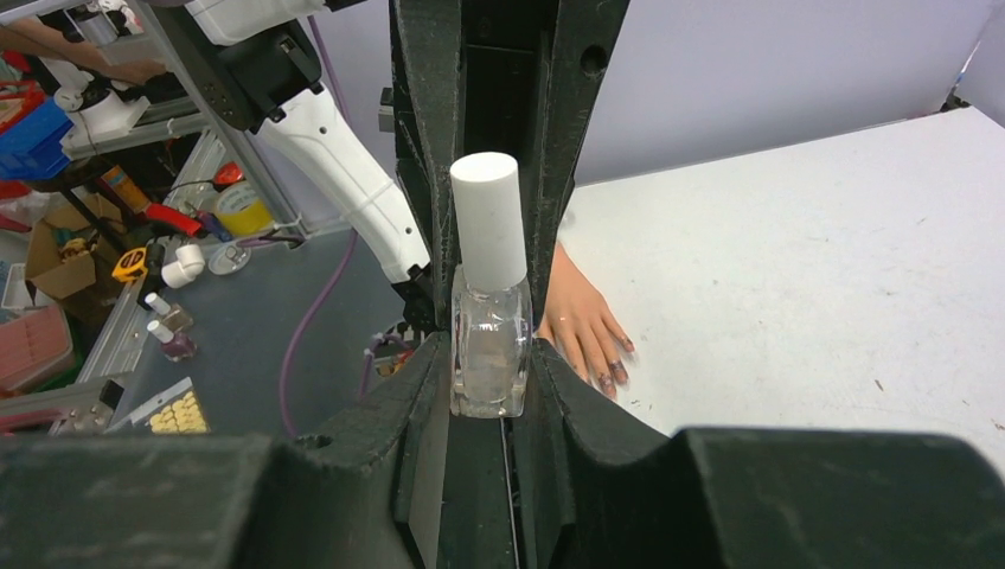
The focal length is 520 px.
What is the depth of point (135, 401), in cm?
66.8
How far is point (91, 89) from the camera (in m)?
1.166
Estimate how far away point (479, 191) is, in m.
0.124
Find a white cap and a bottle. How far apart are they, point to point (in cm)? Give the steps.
White cap: at (486, 171), depth ≈ 12.6 cm
Bottle: at (490, 299), depth ≈ 13.6 cm
Gap in the image plane ≈ 3.1 cm
Depth gap = 13.6 − 12.6 = 1.0 cm
Distance = √(gap in the image plane² + depth gap²) = √(3.1² + 1.0²) = 3.3 cm
